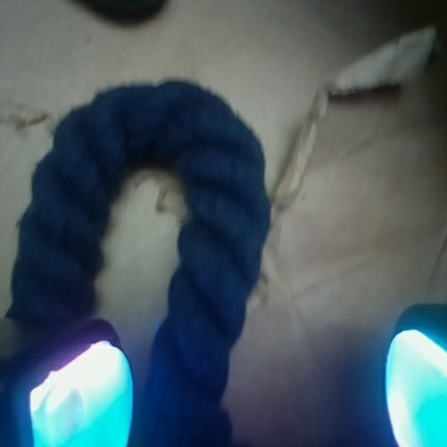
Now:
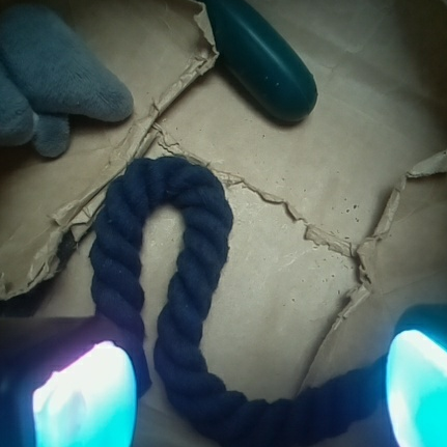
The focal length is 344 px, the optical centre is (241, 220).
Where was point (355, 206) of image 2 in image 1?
hidden
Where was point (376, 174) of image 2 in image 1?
[285, 97]
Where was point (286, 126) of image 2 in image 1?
[129, 21]
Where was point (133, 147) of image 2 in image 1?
out of view
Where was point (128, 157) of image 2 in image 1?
out of view
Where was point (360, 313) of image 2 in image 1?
[252, 330]
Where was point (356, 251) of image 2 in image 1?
hidden
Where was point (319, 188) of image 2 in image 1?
hidden
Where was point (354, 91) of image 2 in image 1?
out of view
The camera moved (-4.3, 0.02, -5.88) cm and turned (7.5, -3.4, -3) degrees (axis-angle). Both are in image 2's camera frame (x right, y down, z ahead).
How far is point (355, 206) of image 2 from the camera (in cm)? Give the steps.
Same point in image 1: hidden, so can't triangulate
Estimated depth: about 15.2 cm
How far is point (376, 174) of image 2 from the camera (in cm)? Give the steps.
Same point in image 1: (285, 97)
Lens distortion: small
Without the rotation = (285, 97) rotated by (-7.5, 3.4, 3) degrees = (309, 148)
Shift in x = 309 - 376 = -67 px
Pixels from centre = 309 - 241 = 68 px
Depth = (focal length * move right - pixels from centre * move ahead) / shift = (344 * (-4.3) - 68 * (-5.88)) / (-67) = (-1479.2 - (-399.84)) / (-67) = -1079.36 / (-67) = 16.1 cm
